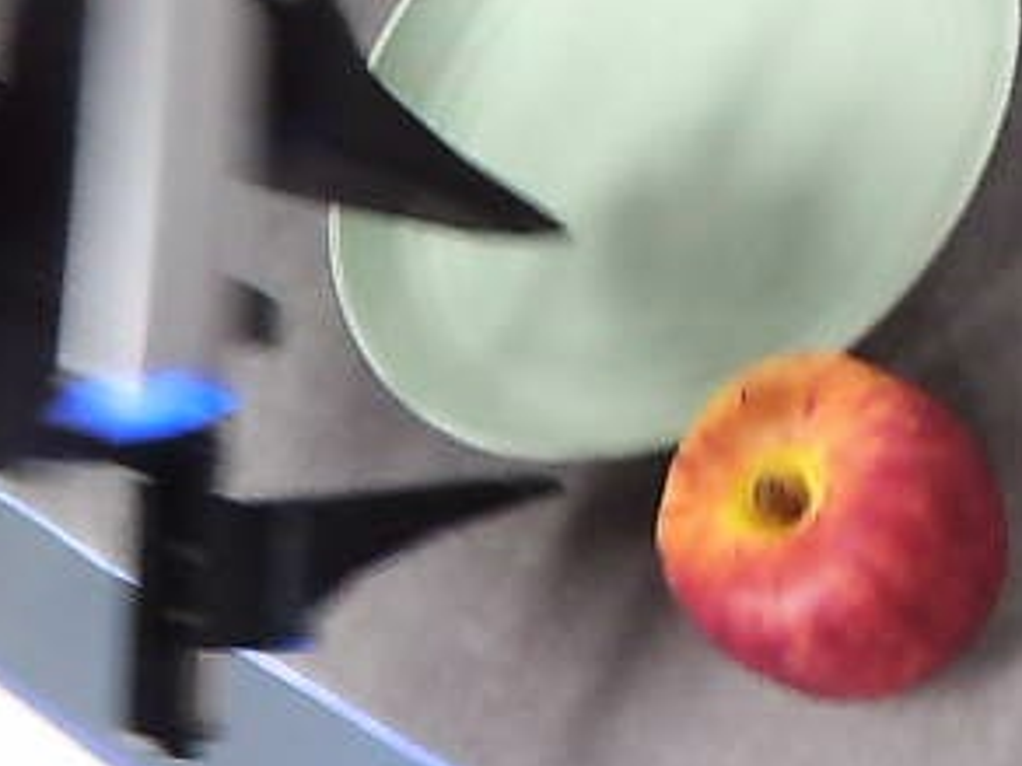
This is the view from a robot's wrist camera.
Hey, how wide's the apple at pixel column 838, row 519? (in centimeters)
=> 7.2 centimetres
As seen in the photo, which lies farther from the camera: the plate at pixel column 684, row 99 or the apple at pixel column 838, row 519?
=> the plate
